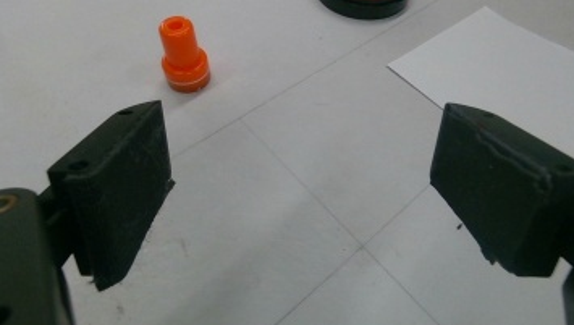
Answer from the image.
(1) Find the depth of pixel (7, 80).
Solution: 19.6 cm
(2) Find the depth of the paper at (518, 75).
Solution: 21.6 cm
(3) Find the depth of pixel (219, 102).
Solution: 19.4 cm
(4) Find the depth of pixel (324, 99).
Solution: 19.9 cm
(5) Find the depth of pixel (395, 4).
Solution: 23.5 cm
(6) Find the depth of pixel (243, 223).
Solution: 15.7 cm
